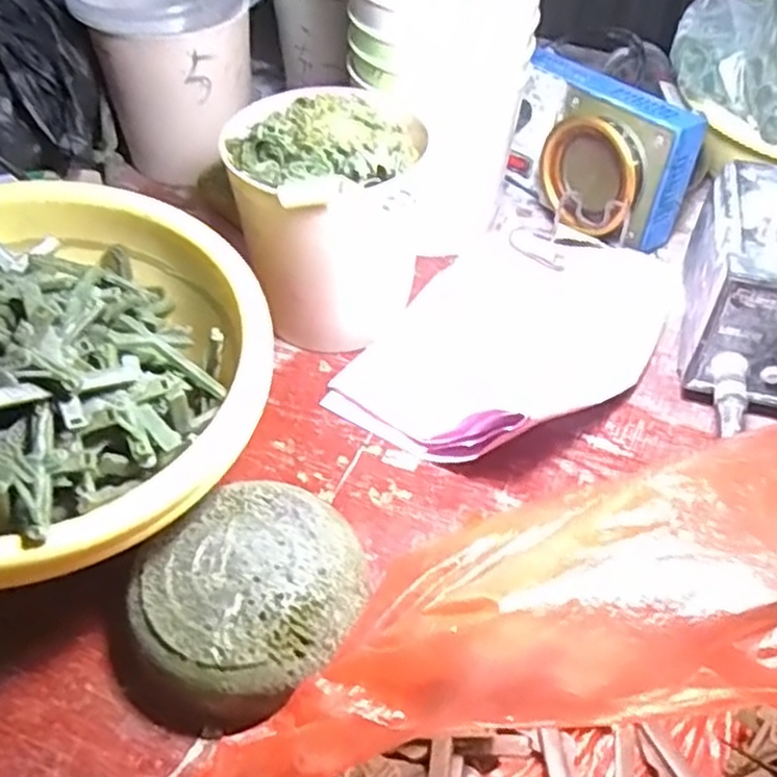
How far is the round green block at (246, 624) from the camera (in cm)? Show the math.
Opposite edges: (240, 481), (240, 731)
True span ~ 11.2 cm
Span in the image = 731 - 481 = 250 px
Focal length ~ 770 px
Distance from the camera = focal length * true span / span in the image = 770 * 11.2 / 250 = 34.5 cm
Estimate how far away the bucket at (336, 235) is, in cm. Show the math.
Opposite edges: (322, 86), (322, 352)
True span ~ 15.9 cm
Span in the image = 352 - 86 = 266 px
Distance from the camera = focal length * true span / span in the image = 770 * 15.9 / 266 = 46.0 cm
